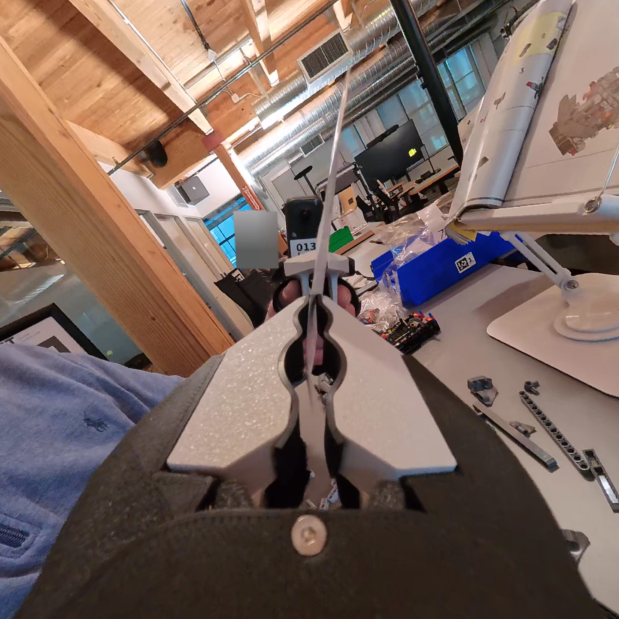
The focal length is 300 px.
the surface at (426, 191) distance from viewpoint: 476.9 cm
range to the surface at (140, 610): 3.9 cm
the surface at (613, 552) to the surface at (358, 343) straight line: 24.9 cm
